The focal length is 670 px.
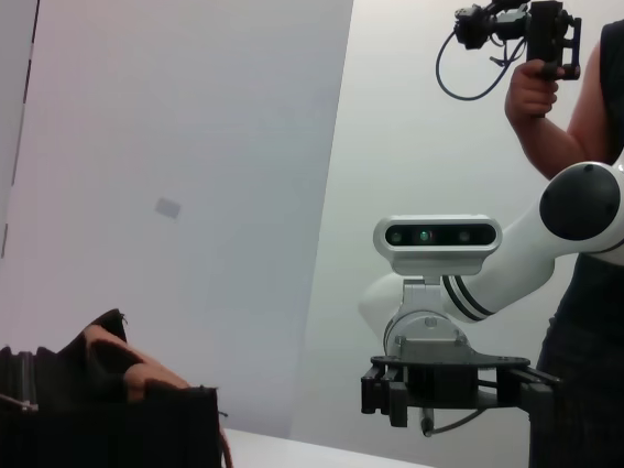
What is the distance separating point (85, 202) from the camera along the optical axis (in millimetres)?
867

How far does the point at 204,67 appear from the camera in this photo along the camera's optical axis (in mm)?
889

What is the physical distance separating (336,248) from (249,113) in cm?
117.5

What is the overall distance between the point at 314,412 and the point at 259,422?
49.55 inches

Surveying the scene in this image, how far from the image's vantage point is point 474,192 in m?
2.03

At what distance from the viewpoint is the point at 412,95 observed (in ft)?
6.67

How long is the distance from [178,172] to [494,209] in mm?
1363

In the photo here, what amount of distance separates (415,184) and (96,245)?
4.307 ft

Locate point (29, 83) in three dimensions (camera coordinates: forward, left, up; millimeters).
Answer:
(871, 363, 194)

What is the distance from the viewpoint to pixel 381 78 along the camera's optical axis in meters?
2.04

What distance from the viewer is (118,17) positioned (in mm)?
886

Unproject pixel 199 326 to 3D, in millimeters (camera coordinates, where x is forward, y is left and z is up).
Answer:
(866, 145, -120)

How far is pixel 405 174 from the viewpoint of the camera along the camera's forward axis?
202.8 centimetres

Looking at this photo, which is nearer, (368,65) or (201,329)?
(201,329)

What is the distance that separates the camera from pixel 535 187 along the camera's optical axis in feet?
6.68

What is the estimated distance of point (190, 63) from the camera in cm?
88.8

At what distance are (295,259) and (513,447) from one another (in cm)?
158.0

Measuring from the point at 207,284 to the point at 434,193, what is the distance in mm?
1275

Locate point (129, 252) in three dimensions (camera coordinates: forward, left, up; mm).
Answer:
(867, 235, -24)

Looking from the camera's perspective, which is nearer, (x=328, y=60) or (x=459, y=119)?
(x=328, y=60)

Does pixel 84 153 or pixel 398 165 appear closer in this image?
pixel 84 153
